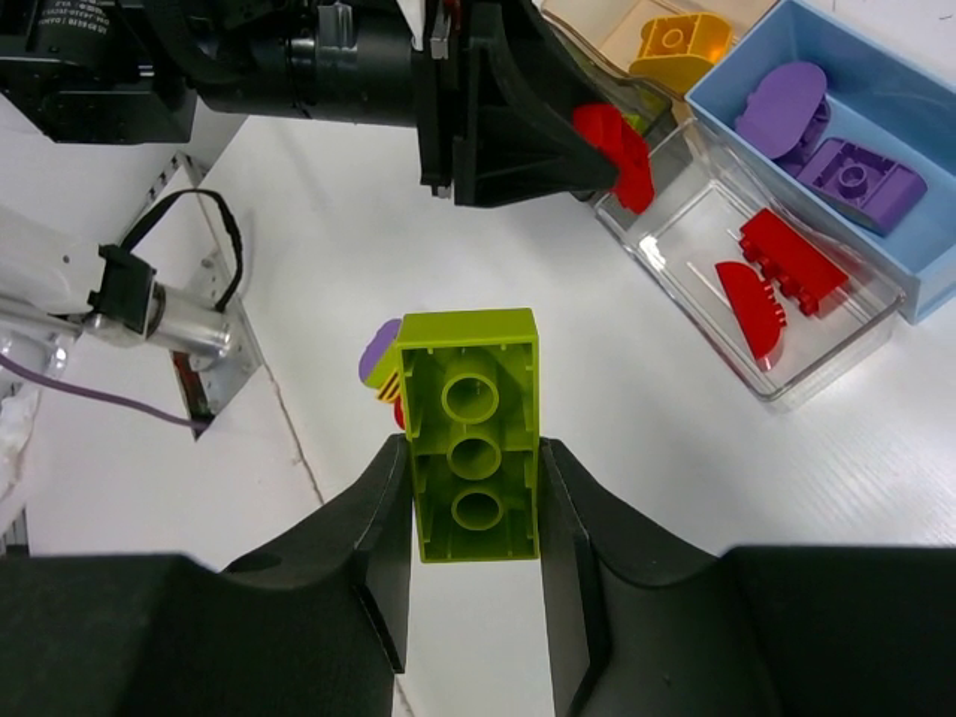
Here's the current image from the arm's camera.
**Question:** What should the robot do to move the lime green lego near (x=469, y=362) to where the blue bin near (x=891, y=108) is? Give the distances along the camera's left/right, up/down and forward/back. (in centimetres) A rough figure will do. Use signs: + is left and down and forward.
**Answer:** [-22, -14, +18]

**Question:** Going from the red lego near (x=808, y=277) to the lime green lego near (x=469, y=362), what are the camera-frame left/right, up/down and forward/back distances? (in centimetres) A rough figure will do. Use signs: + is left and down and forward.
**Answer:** [+18, +5, -18]

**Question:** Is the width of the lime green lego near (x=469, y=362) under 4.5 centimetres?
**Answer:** yes

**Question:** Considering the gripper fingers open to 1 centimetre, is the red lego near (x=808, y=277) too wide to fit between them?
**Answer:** yes

